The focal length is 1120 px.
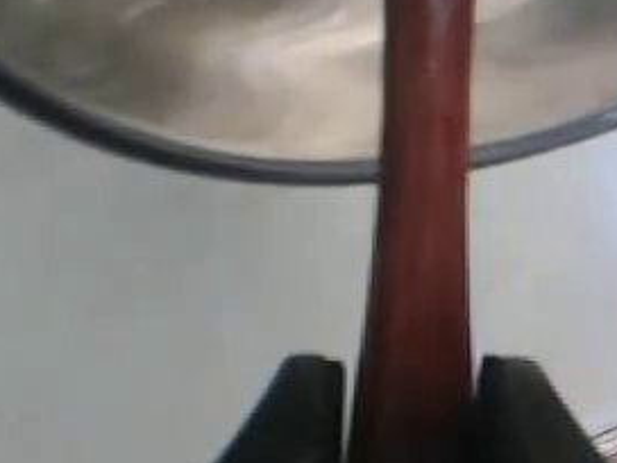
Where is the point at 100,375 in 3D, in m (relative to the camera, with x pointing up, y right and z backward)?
(-0.038, -0.055, -0.313)

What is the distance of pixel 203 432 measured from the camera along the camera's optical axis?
0.374 m

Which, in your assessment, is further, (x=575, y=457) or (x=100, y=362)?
(x=100, y=362)

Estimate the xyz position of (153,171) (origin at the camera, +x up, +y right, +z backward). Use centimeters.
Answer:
(1.3, -3.2, -23.7)

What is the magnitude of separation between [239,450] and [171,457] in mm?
295

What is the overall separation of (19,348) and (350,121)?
0.175 metres

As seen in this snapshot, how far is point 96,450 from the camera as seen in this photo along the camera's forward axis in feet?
1.172

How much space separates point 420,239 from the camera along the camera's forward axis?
101mm

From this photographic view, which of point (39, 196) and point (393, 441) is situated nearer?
point (393, 441)

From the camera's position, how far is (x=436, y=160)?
100 mm

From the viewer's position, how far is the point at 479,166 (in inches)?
5.46

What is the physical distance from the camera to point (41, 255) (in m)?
0.252

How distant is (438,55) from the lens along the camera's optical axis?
9.8cm

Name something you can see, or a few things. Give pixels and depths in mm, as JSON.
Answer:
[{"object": "dark red-brown spoon", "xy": [418, 76], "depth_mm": 98}, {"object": "silver bowl", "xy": [39, 85], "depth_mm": 100}]

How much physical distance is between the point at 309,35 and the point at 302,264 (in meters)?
0.162

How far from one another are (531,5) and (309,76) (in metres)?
0.034

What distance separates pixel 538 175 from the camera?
0.299 m

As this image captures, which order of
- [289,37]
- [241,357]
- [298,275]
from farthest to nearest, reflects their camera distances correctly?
[241,357], [298,275], [289,37]
